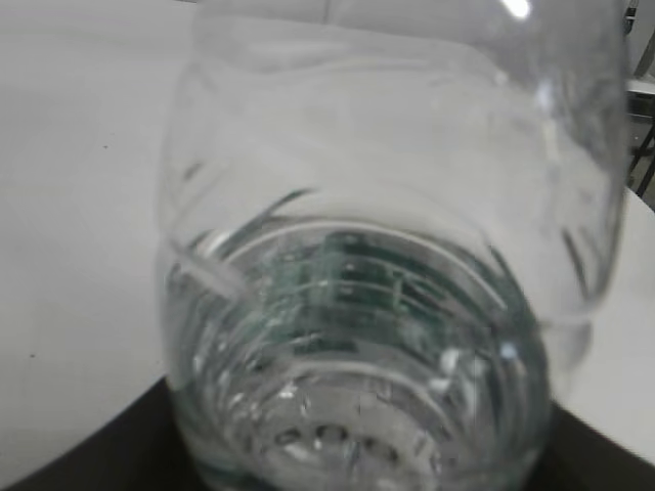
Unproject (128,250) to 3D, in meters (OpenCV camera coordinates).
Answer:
(-0.076, 0.008, 0.192)

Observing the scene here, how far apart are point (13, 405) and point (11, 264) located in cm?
6.0

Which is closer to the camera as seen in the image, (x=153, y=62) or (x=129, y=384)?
(x=129, y=384)

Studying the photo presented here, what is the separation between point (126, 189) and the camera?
22.2cm

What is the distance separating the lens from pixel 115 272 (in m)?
0.182

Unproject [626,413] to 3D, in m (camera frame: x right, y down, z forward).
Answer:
(0.093, 0.058, 0.158)

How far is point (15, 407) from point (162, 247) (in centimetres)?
7.4

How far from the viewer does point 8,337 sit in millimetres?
155

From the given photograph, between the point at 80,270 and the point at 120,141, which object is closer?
the point at 80,270

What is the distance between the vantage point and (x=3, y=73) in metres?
0.299

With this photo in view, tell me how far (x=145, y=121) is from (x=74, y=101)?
44 mm

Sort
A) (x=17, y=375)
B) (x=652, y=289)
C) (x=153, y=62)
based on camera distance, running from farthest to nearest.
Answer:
(x=153, y=62) > (x=652, y=289) > (x=17, y=375)

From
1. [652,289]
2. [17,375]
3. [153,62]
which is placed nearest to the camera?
[17,375]

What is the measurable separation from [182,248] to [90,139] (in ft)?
0.323

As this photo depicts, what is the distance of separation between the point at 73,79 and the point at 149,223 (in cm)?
15.4

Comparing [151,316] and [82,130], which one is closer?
[151,316]

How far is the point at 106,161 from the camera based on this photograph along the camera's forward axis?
239 mm

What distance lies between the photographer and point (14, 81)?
0.293 meters

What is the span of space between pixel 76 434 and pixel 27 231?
93 millimetres

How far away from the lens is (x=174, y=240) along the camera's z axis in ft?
0.651

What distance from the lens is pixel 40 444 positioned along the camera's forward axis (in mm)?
130

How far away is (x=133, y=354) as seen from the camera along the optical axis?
15.6cm

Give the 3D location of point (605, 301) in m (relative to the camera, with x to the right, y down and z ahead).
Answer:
(0.109, 0.028, 0.199)
